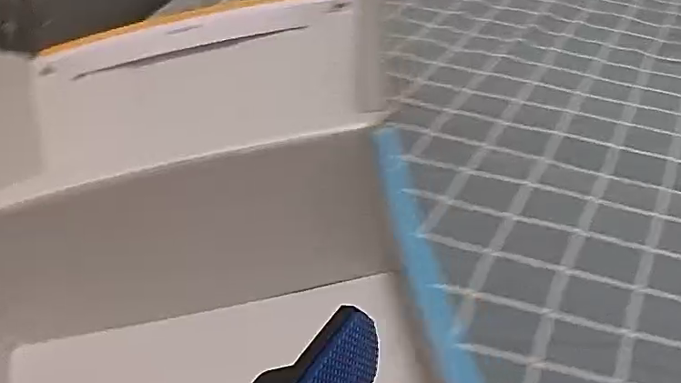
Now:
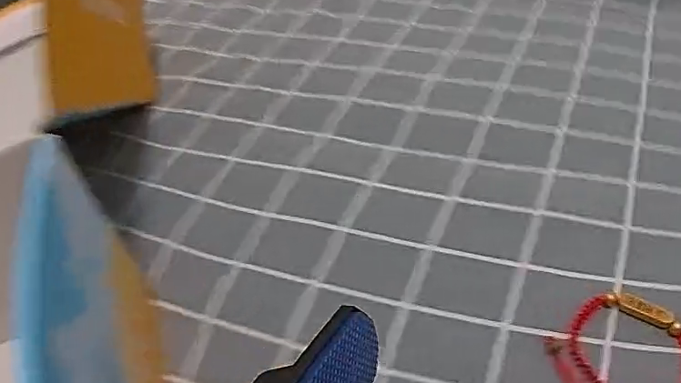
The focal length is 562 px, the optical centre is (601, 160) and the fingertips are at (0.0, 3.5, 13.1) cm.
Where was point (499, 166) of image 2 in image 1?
out of view
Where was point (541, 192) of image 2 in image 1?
out of view
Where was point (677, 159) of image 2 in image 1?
out of view
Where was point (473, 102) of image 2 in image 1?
[661, 146]
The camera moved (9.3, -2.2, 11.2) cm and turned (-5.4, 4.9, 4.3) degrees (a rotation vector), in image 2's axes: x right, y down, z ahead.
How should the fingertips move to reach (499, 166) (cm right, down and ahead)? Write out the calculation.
In image 1: out of view, so can't triangulate
Estimated depth ~ 33.4 cm
Right of the camera = (x - centre x) * depth / focal length = (499 - 601) * 33.4 / 562 = -6.1 cm
Down from the camera = (y - centre y) * depth / focal length = (166 - 160) * 33.4 / 562 = 0.4 cm
From the fingertips = (right, down, depth) - fingertips = (-6.1, 0.4, 33.4) - (0.0, 3.5, 13.1) = (-6.1, -3.1, 20.3) cm
Would closing now pinch that exact spot? no
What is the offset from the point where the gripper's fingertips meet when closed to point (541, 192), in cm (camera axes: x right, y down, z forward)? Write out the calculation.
In image 1: out of view, so can't triangulate
Estimated depth ~ 32.4 cm
Right of the camera = (x - centre x) * depth / focal length = (541 - 601) * 32.4 / 562 = -3.5 cm
Down from the camera = (y - centre y) * depth / focal length = (192 - 160) * 32.4 / 562 = 1.8 cm
From the fingertips = (right, down, depth) - fingertips = (-3.5, 1.8, 32.4) - (0.0, 3.5, 13.1) = (-3.5, -1.7, 19.3) cm
Would closing now pinch that exact spot? no
